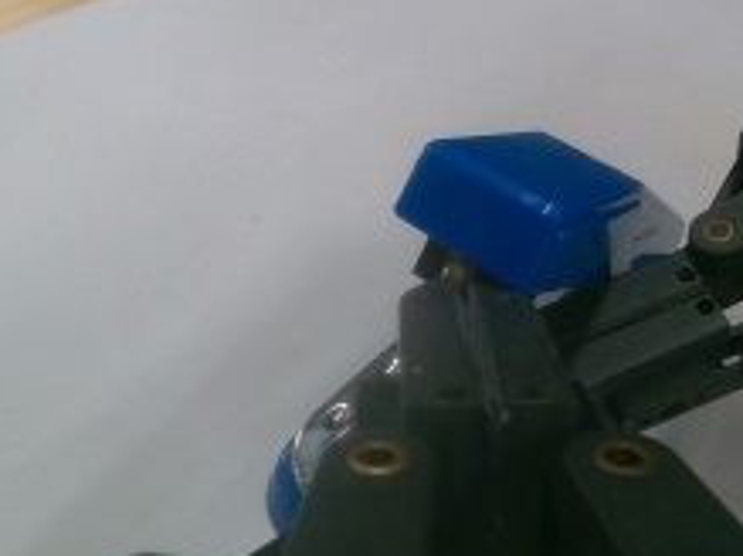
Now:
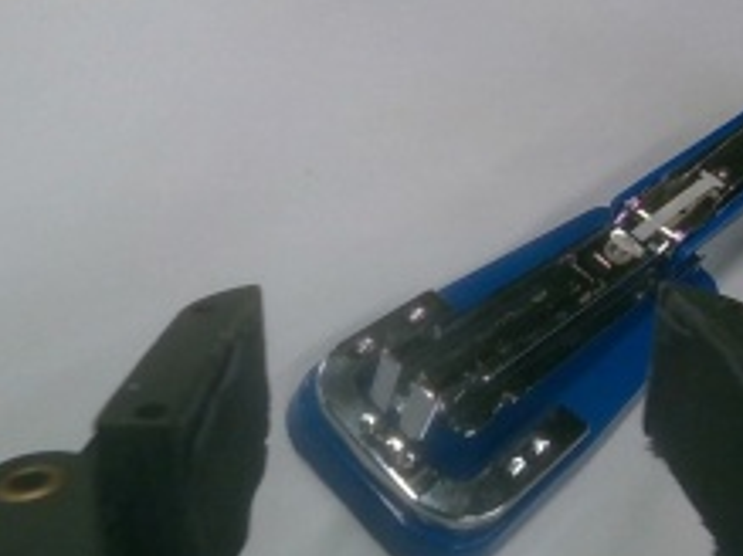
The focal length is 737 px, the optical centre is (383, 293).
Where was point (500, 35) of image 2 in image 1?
[441, 36]
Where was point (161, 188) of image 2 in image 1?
[100, 260]
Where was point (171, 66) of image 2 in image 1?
[97, 122]
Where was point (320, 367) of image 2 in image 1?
[297, 441]
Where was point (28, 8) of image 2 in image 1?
out of view
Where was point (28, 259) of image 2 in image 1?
out of view
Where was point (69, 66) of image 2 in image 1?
out of view
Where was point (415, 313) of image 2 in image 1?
[389, 364]
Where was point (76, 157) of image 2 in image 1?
[4, 240]
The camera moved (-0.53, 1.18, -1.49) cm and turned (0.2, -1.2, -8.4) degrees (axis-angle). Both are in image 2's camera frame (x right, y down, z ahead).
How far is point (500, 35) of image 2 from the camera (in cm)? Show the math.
Match in image 1: (441, 36)
Lens distortion: small
Corrected for the turn = (441, 36) rotated by (-0.2, 1.2, 8.4) degrees = (493, 51)
Disparity in y = 51 - 35 = 16 px
Pixels from centre = 51 - 293 = -242 px
Depth = (focal length * move down - pixels from centre * move ahead) / disparity = (737 * 1.18 - (-242) * (-1.49)) / 16 = (869.66 - 360.58) / 16 = 509.08 / 16 = 31.8 cm
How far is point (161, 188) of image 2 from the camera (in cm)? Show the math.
Match in image 1: (100, 260)
Lens distortion: small
Corrected for the turn = (100, 260) rotated by (-0.2, 1.2, 8.4) degrees = (125, 223)
Disparity in x = 125 - 161 = -36 px
Pixels from centre = 125 - 383 = -258 px
Depth = (focal length * move right - pixels from centre * move ahead) / disparity = (737 * (-0.53) - (-258) * (-1.49)) / (-36) = (-390.61 - 384.42) / (-36) = -775.03 / (-36) = 21.5 cm
